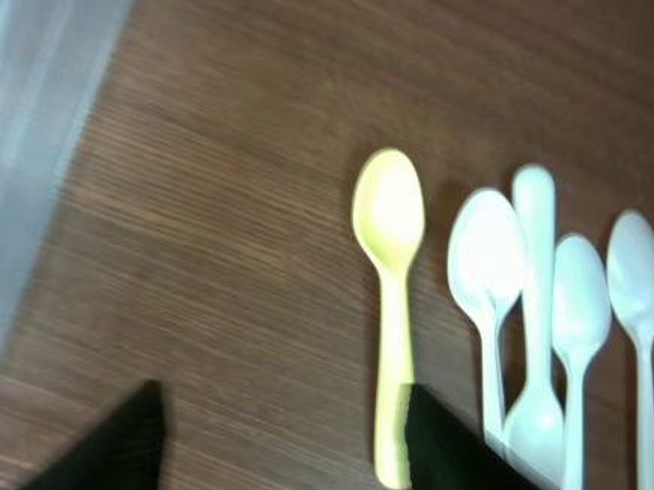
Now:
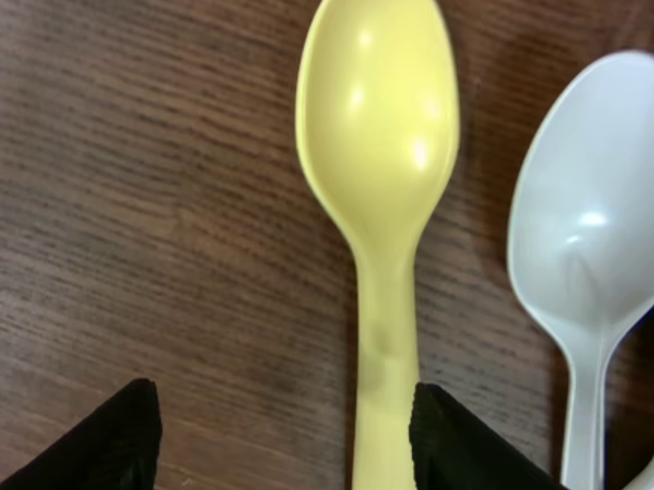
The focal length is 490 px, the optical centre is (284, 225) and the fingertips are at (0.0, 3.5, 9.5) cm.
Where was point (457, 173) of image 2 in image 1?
[422, 239]
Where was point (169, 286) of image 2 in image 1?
[281, 295]
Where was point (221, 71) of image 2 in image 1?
[315, 189]
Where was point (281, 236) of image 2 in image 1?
[340, 269]
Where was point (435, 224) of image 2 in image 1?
[412, 264]
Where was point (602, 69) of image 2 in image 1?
[479, 196]
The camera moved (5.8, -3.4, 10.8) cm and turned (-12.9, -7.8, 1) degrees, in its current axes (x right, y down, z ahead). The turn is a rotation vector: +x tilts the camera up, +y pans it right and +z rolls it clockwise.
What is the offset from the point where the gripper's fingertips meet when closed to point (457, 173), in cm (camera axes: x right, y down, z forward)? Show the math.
Same point in image 1: (422, 239)
Lens distortion: small
Corrected for the turn = (422, 239) rotated by (12.9, 7.8, -1) degrees = (501, 122)
Shift in y = 122 - 173 = -51 px
Pixels from centre = 122 - 225 = -103 px
Depth = (focal length * move down - pixels from centre * move ahead) / shift = (490 * (-3.4) - (-103) * 10.8) / (-51) = (-1666 - (-1112.4)) / (-51) = -553.6 / (-51) = 10.9 cm
Right of the camera = (x - centre x) * depth / focal length = (457 - 284) * 10.9 / 490 = 3.8 cm
Down from the camera = (y - centre y) * depth / focal length = (173 - 225) * 10.9 / 490 = -1.2 cm
Offset = (right, down, depth) - fingertips = (3.8, -1.2, 10.9) - (0.0, 3.5, 9.5) = (3.8, -4.7, 1.4) cm
Is that point where the fingertips would close? no
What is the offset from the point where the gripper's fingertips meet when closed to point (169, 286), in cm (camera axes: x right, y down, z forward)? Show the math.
Same point in image 1: (281, 295)
Lens distortion: small
Corrected for the turn = (281, 295) rotated by (12.9, 7.8, -1) degrees = (348, 184)
Shift in x = 348 - 169 = 179 px
Pixels from centre = 348 - 284 = 64 px
Depth = (focal length * move right - pixels from centre * move ahead) / shift = (490 * 5.8 - 64 * 10.8) / 179 = (2842 - 691.2) / 179 = 2150.8 / 179 = 12.0 cm
Right of the camera = (x - centre x) * depth / focal length = (169 - 284) * 12.0 / 490 = -2.8 cm
Down from the camera = (y - centre y) * depth / focal length = (286 - 225) * 12.0 / 490 = 1.5 cm
Offset = (right, down, depth) - fingertips = (-2.8, 1.5, 12.0) - (0.0, 3.5, 9.5) = (-2.8, -2.0, 2.5) cm
Is that point where the fingertips would close? no
